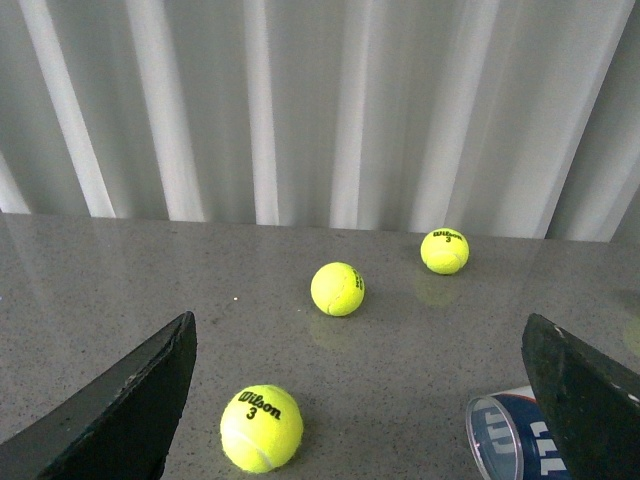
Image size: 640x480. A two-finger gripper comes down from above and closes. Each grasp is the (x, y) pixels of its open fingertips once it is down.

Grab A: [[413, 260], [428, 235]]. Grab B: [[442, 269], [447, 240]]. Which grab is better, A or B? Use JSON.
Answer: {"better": "B", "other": "slips"}

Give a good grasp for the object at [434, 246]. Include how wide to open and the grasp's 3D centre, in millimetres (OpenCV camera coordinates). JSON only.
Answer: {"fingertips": [[414, 246], [475, 259]], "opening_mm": 89, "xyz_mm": [187, 11, 596]}

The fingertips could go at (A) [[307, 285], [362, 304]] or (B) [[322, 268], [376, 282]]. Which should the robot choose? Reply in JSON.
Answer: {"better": "A", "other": "misses"}

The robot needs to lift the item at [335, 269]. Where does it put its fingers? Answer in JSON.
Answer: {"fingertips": [[303, 287], [372, 295]]}

